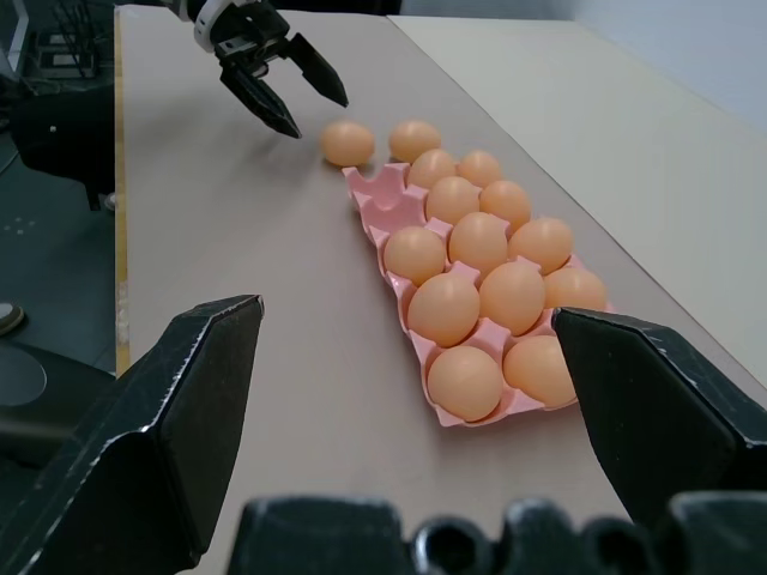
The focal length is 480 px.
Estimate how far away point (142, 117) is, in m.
0.46
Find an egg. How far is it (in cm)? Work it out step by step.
Position in the image: (464, 380)
Edges: (432, 364), (500, 399)
Size in the image = √((500 − 432)² + (399 − 364)²) = 76 px
Actual size ≈ 3.9 cm
Distance = focal length × actual size ÷ size in the image = 480 × 3.9 ÷ 76 = 24.6 cm
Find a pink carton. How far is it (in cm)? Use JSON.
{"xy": [390, 206], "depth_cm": 37.1}
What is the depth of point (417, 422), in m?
0.26
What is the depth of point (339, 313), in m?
0.31
